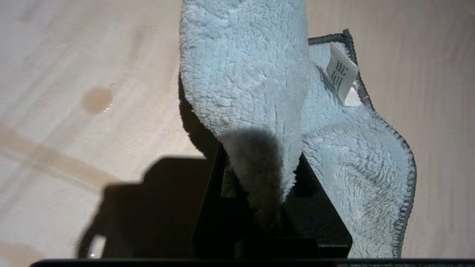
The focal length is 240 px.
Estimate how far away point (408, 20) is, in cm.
18.8
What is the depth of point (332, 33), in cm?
16.8
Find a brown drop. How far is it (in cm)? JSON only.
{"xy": [97, 99], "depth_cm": 12.3}
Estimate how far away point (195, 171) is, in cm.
12.7
